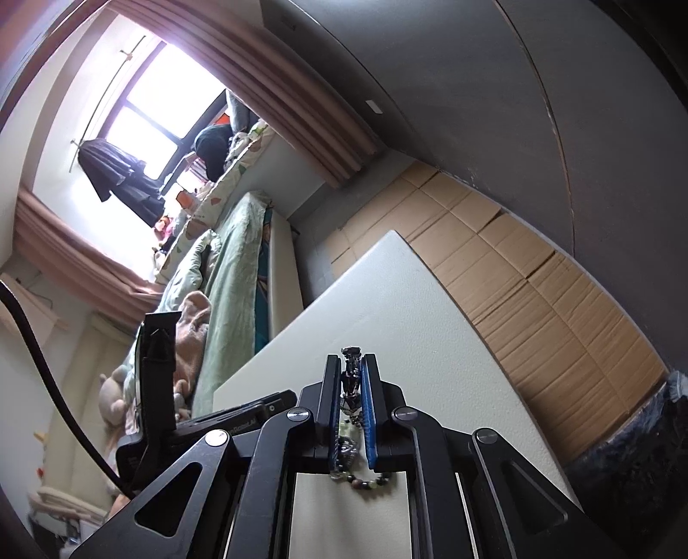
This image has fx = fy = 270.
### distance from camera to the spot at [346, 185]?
163.4 cm

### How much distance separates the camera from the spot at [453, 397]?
17.2 cm

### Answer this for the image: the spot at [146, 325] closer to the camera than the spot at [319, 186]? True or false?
true

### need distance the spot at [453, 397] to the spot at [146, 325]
22.5 cm

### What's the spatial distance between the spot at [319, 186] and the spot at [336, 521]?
180.1 cm

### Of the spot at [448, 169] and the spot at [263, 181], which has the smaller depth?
the spot at [448, 169]

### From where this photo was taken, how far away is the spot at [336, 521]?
17.0 cm

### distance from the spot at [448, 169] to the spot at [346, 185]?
82.8 cm

